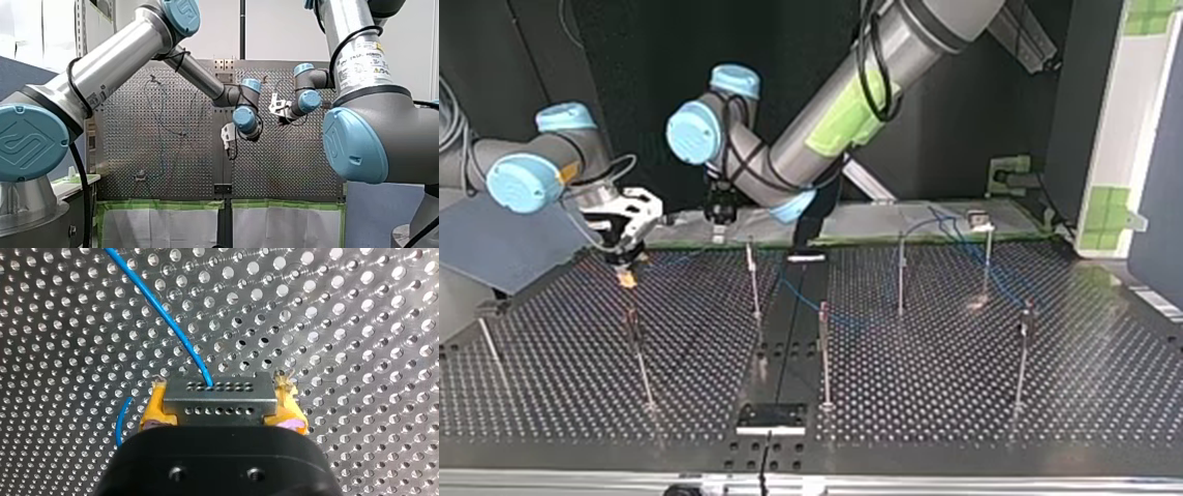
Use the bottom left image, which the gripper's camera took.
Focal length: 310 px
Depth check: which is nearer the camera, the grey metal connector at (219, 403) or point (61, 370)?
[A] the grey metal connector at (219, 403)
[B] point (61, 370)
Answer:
A
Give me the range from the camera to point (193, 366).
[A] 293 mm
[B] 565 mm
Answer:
A
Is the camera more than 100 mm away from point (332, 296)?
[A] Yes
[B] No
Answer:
A
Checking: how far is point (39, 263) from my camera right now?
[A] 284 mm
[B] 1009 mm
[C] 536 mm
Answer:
A
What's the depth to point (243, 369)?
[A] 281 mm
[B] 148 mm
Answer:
A
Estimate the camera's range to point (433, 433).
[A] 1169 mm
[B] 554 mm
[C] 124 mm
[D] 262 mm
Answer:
D
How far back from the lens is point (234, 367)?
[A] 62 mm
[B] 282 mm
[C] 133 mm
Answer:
B
